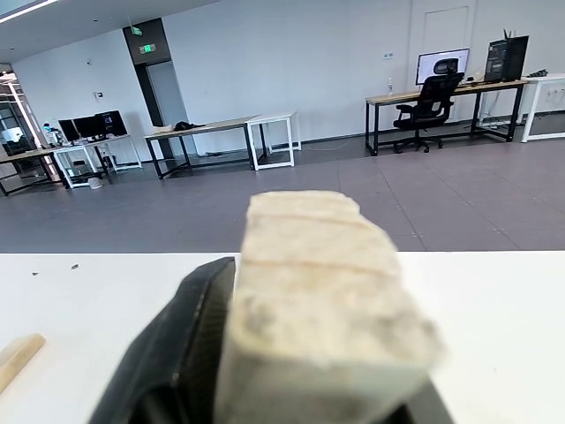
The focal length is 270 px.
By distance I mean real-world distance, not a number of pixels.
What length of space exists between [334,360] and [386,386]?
0.037 feet

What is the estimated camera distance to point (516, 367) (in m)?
0.226

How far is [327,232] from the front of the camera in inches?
3.03

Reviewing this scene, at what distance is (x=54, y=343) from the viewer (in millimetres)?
332

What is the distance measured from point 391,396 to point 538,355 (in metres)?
0.284

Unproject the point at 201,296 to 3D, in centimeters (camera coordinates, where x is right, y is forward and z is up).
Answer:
(-1.9, 6.6, -1.6)

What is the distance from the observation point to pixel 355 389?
5.3cm

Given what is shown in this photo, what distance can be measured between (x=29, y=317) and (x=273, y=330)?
0.499 m

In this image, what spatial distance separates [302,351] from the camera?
5.5 cm

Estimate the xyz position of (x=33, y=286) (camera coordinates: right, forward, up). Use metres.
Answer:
(-0.420, 0.453, -0.096)

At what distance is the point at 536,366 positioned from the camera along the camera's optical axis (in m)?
0.224

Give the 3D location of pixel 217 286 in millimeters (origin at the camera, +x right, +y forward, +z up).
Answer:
(-16, 69, -15)

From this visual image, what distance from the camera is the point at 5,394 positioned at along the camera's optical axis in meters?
0.278

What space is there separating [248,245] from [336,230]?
2.6 cm

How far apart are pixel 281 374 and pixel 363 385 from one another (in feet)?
0.054

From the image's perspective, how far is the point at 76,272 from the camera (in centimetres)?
46.6

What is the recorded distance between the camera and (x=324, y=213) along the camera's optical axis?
0.085 meters
